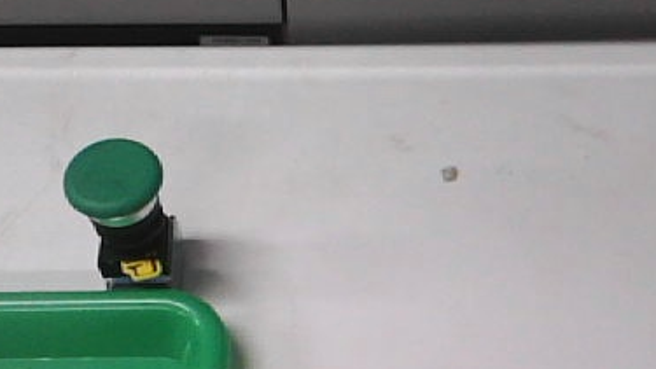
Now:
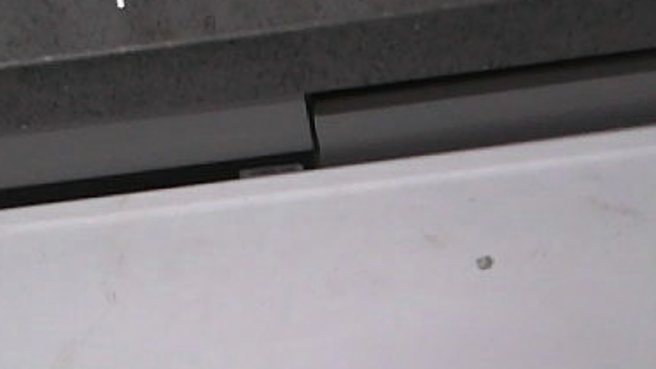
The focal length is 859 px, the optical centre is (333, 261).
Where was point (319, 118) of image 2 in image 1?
out of view
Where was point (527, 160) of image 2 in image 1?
[502, 66]
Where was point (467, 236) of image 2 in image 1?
[432, 145]
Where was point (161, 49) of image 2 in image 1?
out of view
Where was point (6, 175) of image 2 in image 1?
out of view
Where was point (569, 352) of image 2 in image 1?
[518, 281]
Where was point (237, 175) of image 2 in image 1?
[197, 42]
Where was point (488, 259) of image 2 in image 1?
[454, 171]
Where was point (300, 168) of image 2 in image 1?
[265, 43]
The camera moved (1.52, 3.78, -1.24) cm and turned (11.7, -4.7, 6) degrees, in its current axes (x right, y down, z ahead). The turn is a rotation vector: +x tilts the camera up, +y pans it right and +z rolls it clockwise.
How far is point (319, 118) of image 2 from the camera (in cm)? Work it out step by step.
Same point in image 1: out of view, so can't triangulate
Estimated depth: about 50.5 cm
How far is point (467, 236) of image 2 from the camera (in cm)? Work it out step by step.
Same point in image 1: (432, 145)
Lens distortion: small
With the camera's turn undone = (432, 145) rotated by (-11.7, 4.7, -6) degrees = (500, 307)
Shift in y = 307 - 236 = 71 px
Pixels from centre = 307 - 261 = 46 px
Depth = (focal length * move down - pixels from centre * move ahead) / shift = (859 * 3.78 - 46 * (-1.24)) / 71 = (3247.02 - (-57.04)) / 71 = 3304.06 / 71 = 46.5 cm
